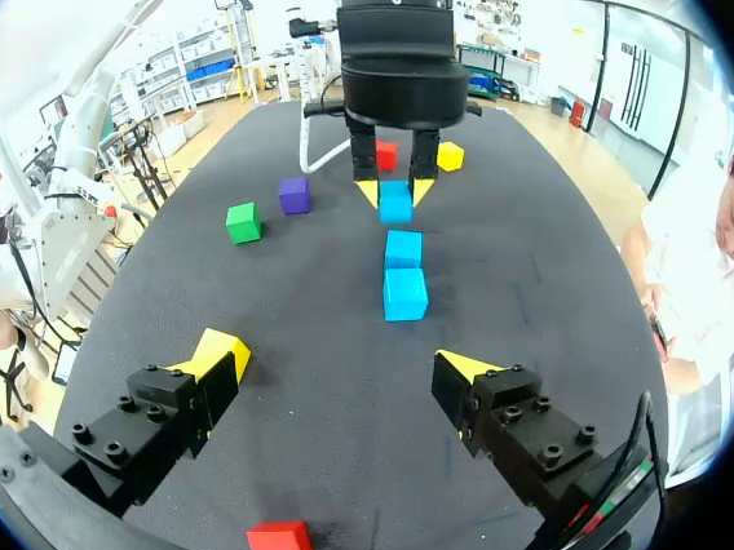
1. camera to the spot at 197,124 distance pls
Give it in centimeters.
roughly 243.0 cm
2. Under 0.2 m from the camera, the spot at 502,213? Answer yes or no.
no
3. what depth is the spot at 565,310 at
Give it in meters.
roughly 0.217 m
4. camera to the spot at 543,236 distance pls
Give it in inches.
roughly 11.0 in
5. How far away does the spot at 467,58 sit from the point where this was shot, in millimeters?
roughly 2899 mm
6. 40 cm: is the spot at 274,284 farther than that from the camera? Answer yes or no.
no
